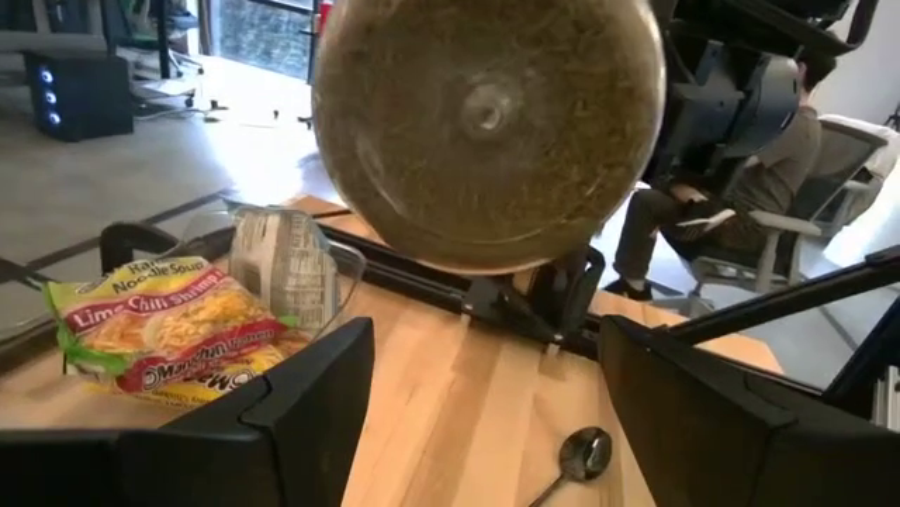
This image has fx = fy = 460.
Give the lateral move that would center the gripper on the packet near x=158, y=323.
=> left by 21.3 cm
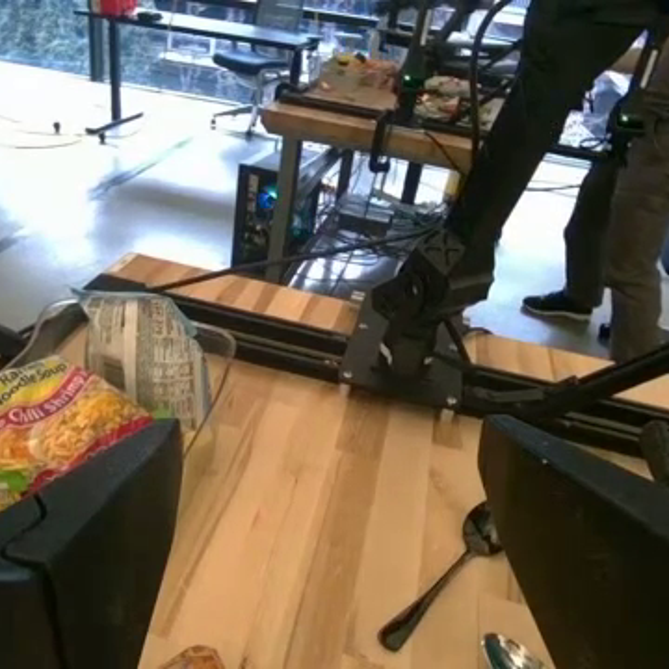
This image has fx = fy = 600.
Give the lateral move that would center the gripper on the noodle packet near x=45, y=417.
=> left by 17.8 cm
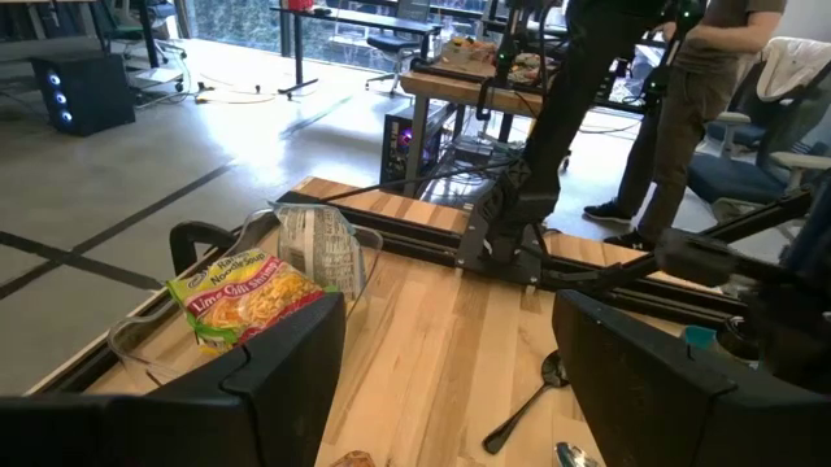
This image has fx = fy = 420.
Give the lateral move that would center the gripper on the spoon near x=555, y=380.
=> right by 14.4 cm
